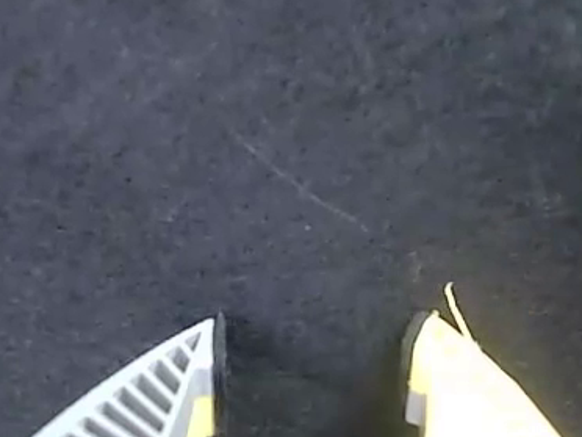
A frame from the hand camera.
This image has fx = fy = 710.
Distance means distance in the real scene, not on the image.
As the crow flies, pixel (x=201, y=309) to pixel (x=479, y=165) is 6.2 cm.
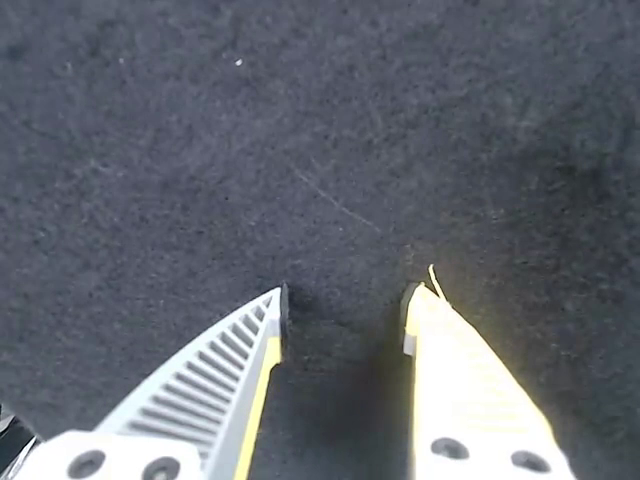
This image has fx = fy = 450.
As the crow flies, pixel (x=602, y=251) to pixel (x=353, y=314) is 7.6 cm.
